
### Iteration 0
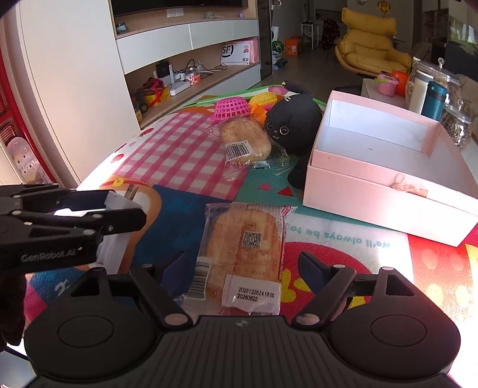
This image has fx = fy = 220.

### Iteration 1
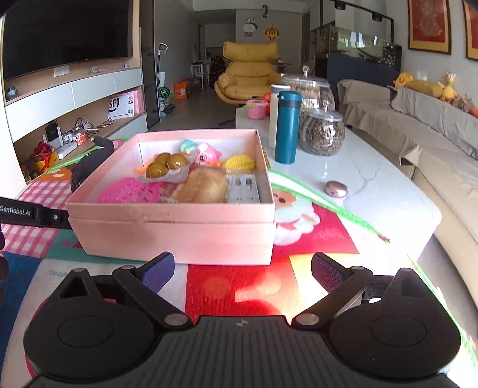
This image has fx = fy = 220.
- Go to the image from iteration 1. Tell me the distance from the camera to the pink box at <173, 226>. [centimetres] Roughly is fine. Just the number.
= 17
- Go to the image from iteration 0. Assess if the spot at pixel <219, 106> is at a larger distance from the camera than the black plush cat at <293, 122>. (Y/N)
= Y
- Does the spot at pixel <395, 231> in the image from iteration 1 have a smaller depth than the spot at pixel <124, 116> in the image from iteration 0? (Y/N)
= Y
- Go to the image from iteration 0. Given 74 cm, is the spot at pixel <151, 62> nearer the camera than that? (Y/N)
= N
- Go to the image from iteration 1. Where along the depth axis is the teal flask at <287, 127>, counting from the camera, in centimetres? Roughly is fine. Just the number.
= 60
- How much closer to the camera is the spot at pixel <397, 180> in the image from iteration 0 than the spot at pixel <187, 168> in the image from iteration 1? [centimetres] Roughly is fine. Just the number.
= 9
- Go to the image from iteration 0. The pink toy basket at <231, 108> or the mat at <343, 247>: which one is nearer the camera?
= mat
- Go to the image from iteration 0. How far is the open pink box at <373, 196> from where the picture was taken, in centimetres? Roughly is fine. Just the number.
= 18
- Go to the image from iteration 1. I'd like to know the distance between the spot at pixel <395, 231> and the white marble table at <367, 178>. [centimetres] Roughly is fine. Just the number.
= 23
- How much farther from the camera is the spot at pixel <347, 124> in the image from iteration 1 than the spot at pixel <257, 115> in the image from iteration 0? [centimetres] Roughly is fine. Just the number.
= 148
